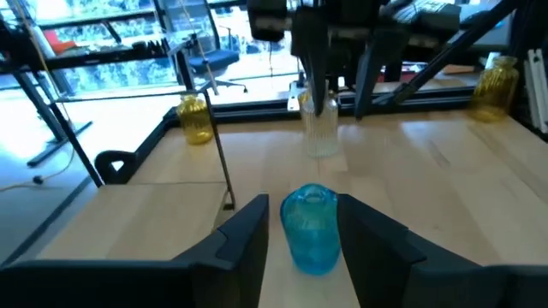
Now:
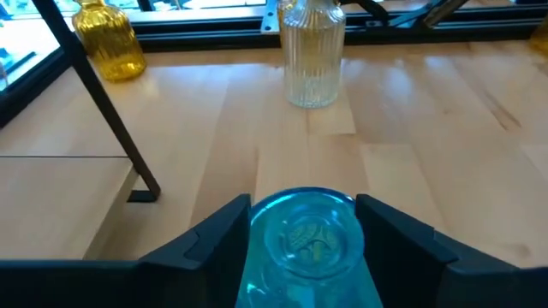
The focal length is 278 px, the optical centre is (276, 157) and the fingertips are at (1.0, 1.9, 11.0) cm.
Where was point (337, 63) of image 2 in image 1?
[335, 131]
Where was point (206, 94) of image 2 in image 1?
[253, 150]
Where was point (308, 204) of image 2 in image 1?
[313, 188]
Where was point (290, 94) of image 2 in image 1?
[307, 149]
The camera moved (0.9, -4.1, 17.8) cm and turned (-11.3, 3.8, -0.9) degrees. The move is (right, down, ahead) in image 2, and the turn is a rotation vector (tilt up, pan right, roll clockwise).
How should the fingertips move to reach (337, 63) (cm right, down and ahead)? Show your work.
Same point in image 1: (335, 131)
Lens distortion: small
Without the rotation = (335, 131) rotated by (11.3, -3.8, 0.9) degrees = (319, 75)
Parallax in x = 319 − 337 = -18 px
Pixels from centre = 319 − 276 = 43 px
Depth = (focal length × move right − pixels from centre × move ahead) / parallax = (278 × 0.9 − 43 × 17.8) / (-18) = (250.2 − 765.4) / (-18) = -515.2 / (-18) = 28.6 cm
Right of the camera = (x − centre x) × depth / focal length = (337 − 276) × 28.6 / 278 = 6.3 cm
Down from the camera = (y − centre y) × depth / focal length = (63 − 157) × 28.6 / 278 = -9.7 cm
From the fingertips = (right, down, depth) − fingertips = (6.3, -9.7, 28.6) − (1.0, 1.9, 11.0) = (5.3, -11.6, 17.6) cm
Is that point where the fingertips would close? no
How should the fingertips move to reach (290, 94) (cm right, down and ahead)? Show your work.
Same point in image 1: (307, 149)
Lens distortion: small
Without the rotation = (307, 149) rotated by (11.3, -3.8, 0.9) degrees = (289, 94)
Parallax in x = 289 − 290 = -1 px, too small to triangulate
Estimated depth ≈ 30.0 cm
Right of the camera = (x − centre x) × depth / focal length = (290 − 276) × 30.0 / 278 = 1.5 cm
Down from the camera = (y − centre y) × depth / focal length = (94 − 157) × 30.0 / 278 = -6.8 cm
From the fingertips = (right, down, depth) − fingertips = (1.5, -6.8, 30.0) − (1.0, 1.9, 11.0) = (0.5, -8.7, 19.0) cm
Is that point where the fingertips would close? no
